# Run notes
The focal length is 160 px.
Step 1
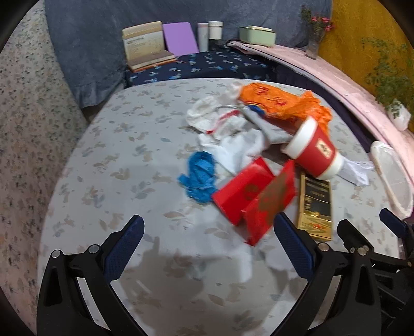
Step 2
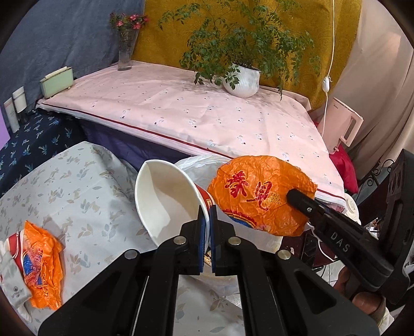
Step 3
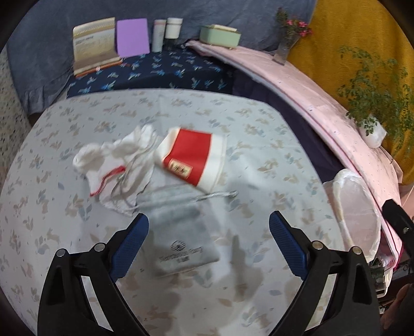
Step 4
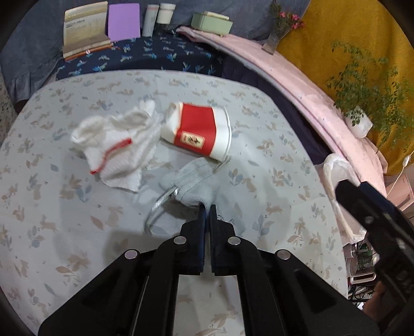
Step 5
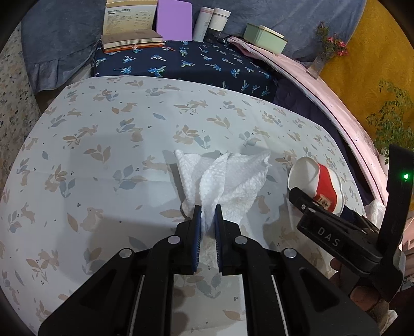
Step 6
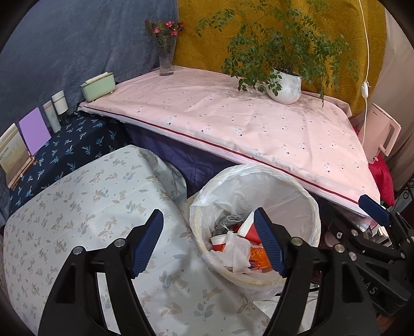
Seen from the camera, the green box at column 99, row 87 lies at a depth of 24.0 inches.
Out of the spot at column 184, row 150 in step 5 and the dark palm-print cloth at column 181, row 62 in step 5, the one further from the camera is the dark palm-print cloth at column 181, row 62 in step 5.
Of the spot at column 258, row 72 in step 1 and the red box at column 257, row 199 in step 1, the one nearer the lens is the red box at column 257, row 199 in step 1.
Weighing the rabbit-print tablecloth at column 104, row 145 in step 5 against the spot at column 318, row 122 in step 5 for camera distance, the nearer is the rabbit-print tablecloth at column 104, row 145 in step 5.
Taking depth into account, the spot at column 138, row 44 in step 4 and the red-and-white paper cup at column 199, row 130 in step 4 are 24.6 inches apart.
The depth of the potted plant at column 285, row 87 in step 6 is 20.3 inches.
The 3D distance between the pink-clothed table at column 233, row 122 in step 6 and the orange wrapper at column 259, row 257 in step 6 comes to 15.0 inches.
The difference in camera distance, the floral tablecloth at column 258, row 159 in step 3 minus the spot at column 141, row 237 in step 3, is 6.5 inches.
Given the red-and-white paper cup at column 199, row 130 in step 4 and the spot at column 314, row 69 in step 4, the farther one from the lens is the spot at column 314, row 69 in step 4.
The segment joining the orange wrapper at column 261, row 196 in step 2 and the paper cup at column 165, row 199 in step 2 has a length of 4.2 inches.
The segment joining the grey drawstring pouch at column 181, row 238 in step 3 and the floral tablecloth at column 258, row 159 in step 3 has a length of 7.0 inches.
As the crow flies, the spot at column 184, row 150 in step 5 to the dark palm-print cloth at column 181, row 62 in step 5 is 13.5 inches.
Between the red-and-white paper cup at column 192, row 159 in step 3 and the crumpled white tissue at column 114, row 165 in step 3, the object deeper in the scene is the red-and-white paper cup.
